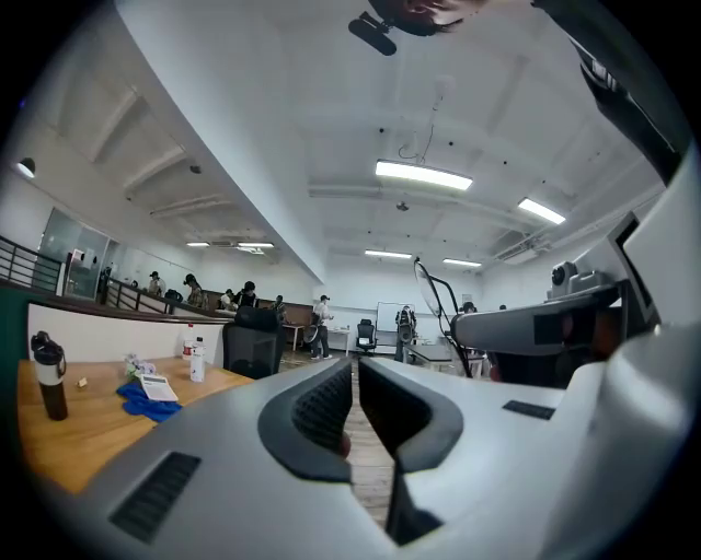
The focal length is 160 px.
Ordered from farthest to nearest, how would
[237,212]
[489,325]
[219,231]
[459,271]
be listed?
[459,271], [219,231], [237,212], [489,325]

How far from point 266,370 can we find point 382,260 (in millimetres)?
4537

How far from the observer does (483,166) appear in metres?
1.931

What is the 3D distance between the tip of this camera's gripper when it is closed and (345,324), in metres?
4.916

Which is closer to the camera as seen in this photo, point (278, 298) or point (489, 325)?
point (489, 325)

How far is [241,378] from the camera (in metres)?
0.708

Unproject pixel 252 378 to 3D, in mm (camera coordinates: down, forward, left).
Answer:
(774, 1046, 766)

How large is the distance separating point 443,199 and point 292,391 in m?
3.522

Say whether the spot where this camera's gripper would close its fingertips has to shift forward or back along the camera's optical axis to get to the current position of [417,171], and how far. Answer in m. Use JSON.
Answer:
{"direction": "forward", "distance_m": 1.467}

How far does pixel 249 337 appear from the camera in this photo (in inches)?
45.40

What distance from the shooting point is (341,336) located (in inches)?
187.88

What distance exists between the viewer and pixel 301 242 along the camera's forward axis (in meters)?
2.913

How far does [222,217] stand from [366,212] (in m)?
3.753

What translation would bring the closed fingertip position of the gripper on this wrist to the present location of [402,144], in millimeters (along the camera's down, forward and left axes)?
(-2027, 1839, -738)

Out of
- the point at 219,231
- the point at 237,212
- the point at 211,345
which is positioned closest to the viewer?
the point at 211,345

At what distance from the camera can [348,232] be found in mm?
4236

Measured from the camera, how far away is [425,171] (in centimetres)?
155.8

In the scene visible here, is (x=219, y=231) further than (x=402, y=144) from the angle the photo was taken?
Yes

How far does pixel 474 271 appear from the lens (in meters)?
4.866

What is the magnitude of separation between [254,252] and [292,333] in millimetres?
2672

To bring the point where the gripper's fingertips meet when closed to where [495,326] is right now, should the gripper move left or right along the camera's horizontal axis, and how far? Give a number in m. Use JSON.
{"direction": "right", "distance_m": 0.081}

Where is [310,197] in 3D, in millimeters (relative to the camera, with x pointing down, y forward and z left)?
(-1603, 2956, 796)

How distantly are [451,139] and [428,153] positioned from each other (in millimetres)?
407

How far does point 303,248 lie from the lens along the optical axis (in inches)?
119.55

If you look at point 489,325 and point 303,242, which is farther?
point 303,242

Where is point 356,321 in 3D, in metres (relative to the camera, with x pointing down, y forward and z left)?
(1.256, 4.848, -0.153)

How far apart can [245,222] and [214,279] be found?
2.268 meters
